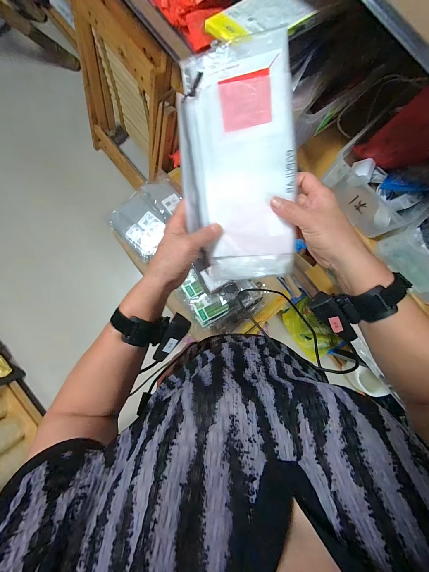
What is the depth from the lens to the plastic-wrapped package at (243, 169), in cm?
29.7
